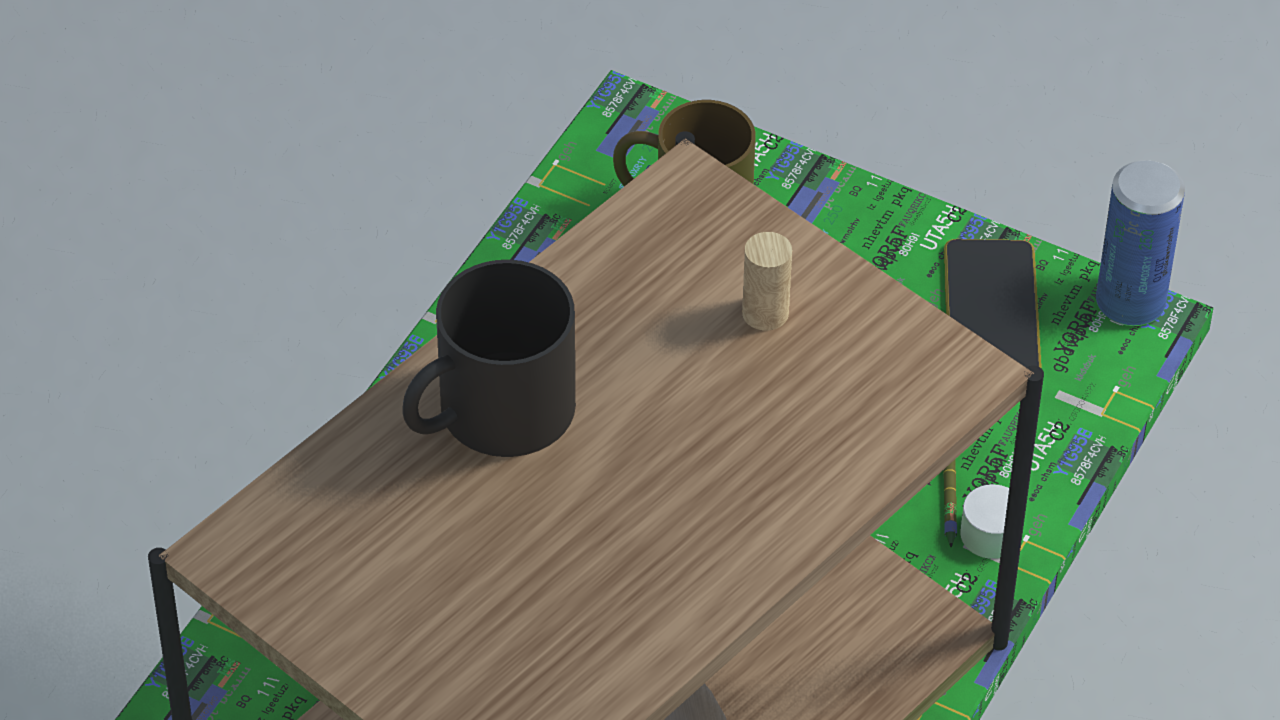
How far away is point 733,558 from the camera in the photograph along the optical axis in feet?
7.937

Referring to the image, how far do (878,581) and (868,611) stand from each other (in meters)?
0.028

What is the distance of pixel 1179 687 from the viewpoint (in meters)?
3.771

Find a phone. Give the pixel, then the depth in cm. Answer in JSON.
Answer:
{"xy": [995, 294], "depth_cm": 294.4}

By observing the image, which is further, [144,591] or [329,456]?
[144,591]

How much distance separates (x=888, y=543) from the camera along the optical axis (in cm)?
280.1

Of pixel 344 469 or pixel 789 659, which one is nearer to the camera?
pixel 344 469

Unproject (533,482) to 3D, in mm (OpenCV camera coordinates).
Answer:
(-67, 77, 2457)

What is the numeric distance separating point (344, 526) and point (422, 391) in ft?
0.327

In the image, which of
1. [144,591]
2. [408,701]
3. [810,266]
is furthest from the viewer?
[144,591]

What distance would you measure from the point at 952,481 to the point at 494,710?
58.9 cm

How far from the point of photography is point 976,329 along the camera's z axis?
2.921 metres

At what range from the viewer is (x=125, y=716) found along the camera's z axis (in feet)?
8.857

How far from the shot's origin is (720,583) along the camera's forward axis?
7.896 feet

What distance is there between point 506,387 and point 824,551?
22.3cm

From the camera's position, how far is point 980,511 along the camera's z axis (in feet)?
9.126

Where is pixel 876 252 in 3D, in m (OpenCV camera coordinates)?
(0.181, -0.082, 2.981)

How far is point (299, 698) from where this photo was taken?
2.711 meters
